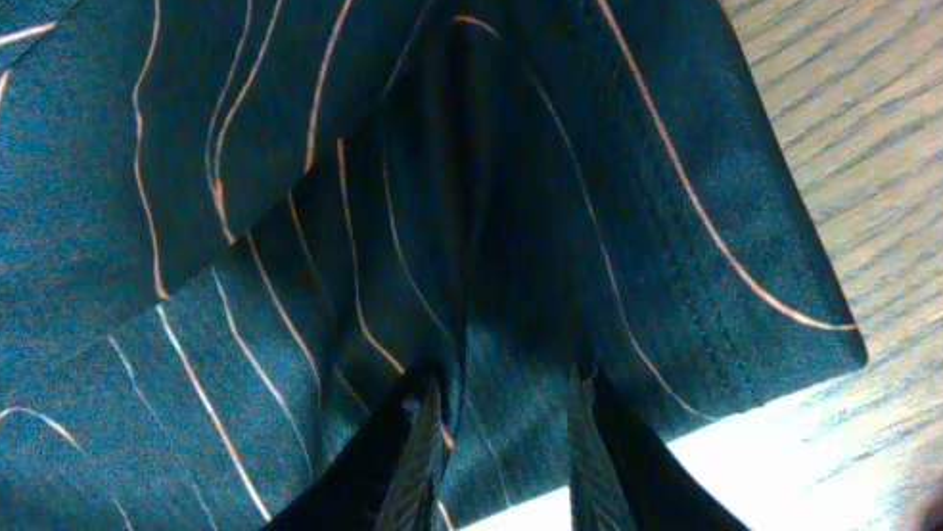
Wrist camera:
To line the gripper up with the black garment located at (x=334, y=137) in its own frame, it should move 24 mm to the left and 39 mm up.
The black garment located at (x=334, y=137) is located 48 mm from the end effector's fingertips.
